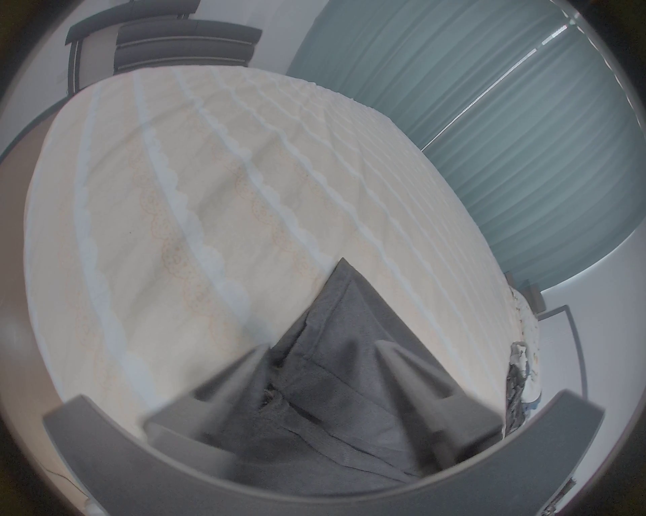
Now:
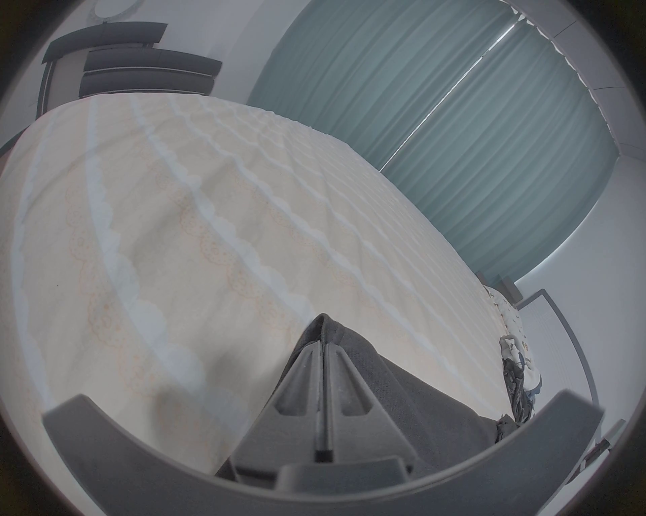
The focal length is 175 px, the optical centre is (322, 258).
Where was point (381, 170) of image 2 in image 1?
[422, 150]
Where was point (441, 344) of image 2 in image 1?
[448, 327]
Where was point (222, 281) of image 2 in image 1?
[268, 236]
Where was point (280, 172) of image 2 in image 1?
[320, 147]
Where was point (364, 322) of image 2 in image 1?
[378, 287]
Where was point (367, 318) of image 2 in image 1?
[381, 285]
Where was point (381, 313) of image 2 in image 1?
[395, 283]
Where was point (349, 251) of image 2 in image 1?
[376, 225]
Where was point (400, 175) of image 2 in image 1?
[442, 157]
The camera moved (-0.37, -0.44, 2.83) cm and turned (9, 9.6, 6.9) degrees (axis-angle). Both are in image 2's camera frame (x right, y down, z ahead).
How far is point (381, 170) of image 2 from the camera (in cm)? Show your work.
In image 1: (422, 150)
Lens distortion: too large to triangulate
Estimated depth ≈ 130.4 cm
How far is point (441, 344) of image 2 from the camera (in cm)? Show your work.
In image 1: (448, 327)
Lens distortion: too large to triangulate
Estimated depth ≈ 20.0 cm
